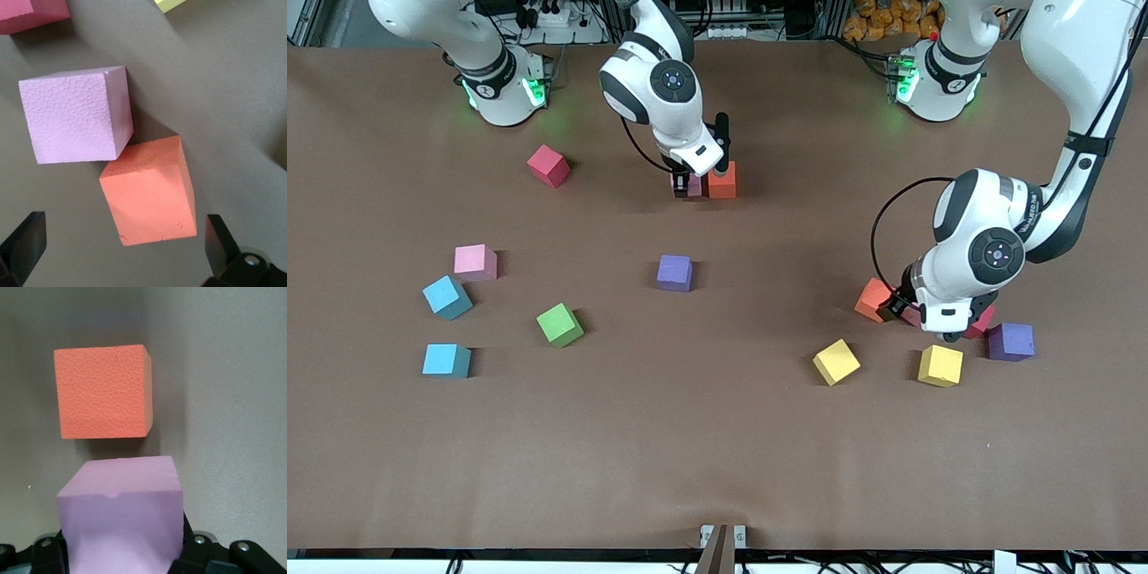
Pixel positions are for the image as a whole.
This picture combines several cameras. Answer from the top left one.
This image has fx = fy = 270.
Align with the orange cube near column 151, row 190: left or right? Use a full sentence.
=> The lateral correction needed for the orange cube near column 151, row 190 is to the right.
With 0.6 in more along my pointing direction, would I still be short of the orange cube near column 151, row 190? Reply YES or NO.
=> YES
